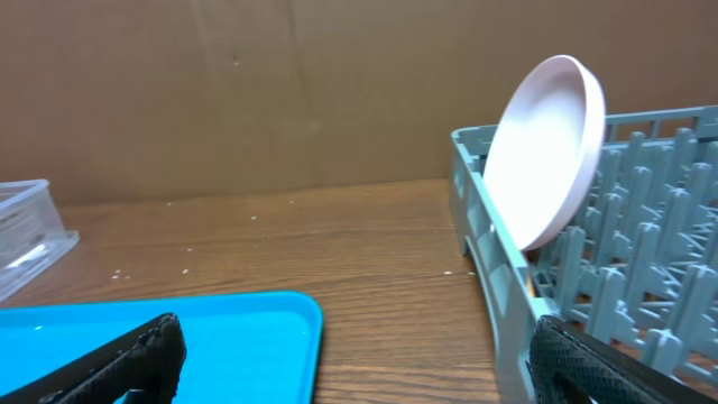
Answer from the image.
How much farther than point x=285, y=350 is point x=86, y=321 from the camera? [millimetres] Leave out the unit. 67
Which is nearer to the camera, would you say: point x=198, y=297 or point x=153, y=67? point x=198, y=297
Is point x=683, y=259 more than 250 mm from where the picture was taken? yes
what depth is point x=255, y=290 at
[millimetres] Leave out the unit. 415
